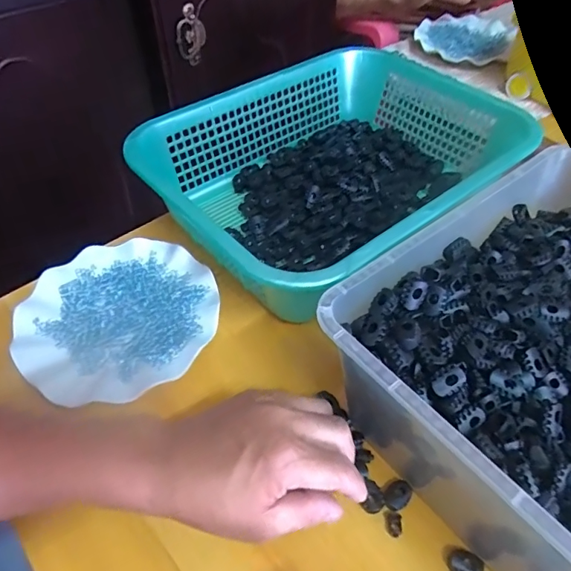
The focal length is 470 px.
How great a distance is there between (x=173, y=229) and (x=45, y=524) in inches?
13.15

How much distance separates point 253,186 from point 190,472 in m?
0.385

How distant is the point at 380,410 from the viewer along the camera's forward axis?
1.255ft

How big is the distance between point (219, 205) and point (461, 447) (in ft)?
1.362

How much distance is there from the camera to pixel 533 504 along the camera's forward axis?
0.218m

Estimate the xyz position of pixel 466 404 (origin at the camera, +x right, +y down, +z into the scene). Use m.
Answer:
(0.114, 0.075, 0.298)

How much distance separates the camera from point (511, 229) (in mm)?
394

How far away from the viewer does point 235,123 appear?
0.576m

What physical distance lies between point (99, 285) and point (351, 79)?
1.425 feet

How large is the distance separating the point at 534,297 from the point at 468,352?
0.287ft

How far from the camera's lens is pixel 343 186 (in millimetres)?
565

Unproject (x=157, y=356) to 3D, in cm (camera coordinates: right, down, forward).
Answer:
(-11.3, 6.3, 41.8)

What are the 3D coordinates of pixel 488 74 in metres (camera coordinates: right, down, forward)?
(0.347, -0.360, 0.807)

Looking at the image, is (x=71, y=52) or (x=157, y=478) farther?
(x=71, y=52)

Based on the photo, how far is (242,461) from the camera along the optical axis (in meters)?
0.276

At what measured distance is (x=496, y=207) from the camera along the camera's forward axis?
382 millimetres

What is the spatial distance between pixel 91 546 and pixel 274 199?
1.254 feet

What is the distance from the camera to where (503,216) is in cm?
40.0

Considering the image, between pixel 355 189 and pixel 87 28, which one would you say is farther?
pixel 87 28

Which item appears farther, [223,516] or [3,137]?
[3,137]

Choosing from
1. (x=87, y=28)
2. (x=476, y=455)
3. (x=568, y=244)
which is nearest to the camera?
(x=476, y=455)

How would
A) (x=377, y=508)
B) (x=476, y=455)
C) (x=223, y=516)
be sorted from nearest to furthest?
1. (x=476, y=455)
2. (x=223, y=516)
3. (x=377, y=508)

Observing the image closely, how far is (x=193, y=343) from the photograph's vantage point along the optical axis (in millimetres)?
421
